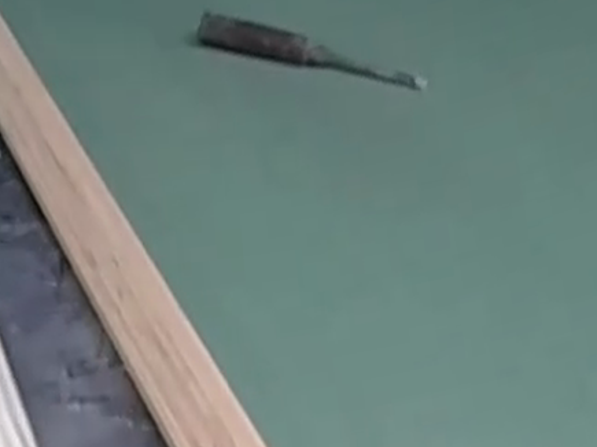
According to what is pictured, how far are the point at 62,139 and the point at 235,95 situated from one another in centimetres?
18.8

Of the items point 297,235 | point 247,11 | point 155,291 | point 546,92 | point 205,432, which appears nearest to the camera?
point 205,432

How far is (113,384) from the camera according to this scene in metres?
0.785

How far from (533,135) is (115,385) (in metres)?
0.451

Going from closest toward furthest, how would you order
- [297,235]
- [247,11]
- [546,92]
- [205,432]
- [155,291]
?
[205,432] → [155,291] → [297,235] → [546,92] → [247,11]

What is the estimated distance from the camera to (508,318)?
0.790 m

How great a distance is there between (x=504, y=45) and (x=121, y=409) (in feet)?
1.685

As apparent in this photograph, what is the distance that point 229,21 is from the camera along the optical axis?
3.557 ft

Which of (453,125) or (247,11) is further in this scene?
(247,11)

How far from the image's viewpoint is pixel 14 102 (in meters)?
1.004

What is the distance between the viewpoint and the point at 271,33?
42.35 inches

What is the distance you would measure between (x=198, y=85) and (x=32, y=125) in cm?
17.7

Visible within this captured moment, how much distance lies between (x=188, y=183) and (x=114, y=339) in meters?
0.252

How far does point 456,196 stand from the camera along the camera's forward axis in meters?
0.960

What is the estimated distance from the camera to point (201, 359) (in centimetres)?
74.3

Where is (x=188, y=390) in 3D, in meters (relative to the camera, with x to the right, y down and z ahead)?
(-0.074, 0.114, 0.727)

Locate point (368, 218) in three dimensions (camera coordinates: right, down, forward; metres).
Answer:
(0.062, -0.004, 0.931)

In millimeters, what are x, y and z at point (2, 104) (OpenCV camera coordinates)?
(-272, -109, 1006)

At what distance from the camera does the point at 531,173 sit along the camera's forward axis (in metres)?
0.960

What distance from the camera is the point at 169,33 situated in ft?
3.647

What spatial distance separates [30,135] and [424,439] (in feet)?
1.514

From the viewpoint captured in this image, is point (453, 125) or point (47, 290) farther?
point (453, 125)

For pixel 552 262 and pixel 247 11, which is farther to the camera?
pixel 247 11
